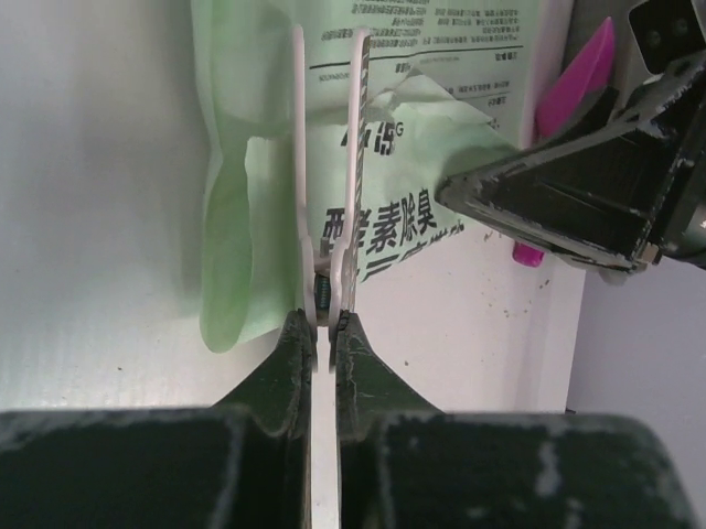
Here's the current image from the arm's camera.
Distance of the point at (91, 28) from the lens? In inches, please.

5.1 in

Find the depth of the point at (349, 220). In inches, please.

5.7 in

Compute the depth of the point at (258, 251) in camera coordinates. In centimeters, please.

16.3 cm

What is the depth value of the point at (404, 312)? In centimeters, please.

29.5 cm

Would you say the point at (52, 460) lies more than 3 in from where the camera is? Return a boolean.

false

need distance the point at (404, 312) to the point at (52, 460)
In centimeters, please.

26.9 cm

